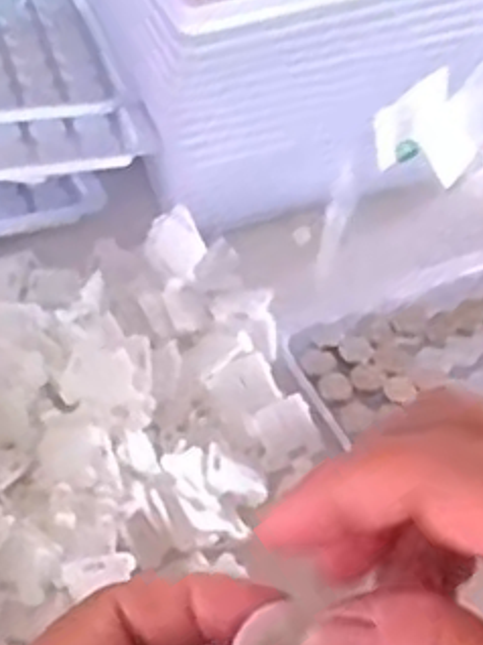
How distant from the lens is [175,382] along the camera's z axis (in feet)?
1.21

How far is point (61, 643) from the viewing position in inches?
9.79

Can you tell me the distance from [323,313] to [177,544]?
10.1 cm

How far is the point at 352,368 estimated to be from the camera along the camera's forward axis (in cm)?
37.4

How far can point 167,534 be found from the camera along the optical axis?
0.33m

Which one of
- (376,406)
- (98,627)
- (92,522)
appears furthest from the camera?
(376,406)

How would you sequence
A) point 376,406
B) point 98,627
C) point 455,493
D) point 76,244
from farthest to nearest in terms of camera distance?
point 76,244 > point 376,406 > point 98,627 > point 455,493

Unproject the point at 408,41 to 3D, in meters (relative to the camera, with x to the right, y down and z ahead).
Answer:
(0.055, -0.093, 0.381)

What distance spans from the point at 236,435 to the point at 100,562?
0.216 ft

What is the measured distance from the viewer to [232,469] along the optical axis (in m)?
0.35

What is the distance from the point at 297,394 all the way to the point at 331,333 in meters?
0.03

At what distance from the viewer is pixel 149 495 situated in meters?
0.33

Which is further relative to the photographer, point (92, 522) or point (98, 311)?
point (98, 311)

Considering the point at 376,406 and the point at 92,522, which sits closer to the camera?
the point at 92,522

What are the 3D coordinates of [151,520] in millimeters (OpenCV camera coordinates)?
(-26, 58, 328)

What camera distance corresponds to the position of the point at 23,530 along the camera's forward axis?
0.32 metres

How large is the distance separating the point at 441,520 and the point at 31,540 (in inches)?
5.60

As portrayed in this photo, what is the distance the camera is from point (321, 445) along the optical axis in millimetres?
357

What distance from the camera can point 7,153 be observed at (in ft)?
1.25

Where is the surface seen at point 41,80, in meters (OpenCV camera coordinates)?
(-0.070, -0.085, 0.401)

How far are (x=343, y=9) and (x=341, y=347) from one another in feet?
0.35

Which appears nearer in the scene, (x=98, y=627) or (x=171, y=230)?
(x=98, y=627)

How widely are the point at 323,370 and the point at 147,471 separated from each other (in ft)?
0.24
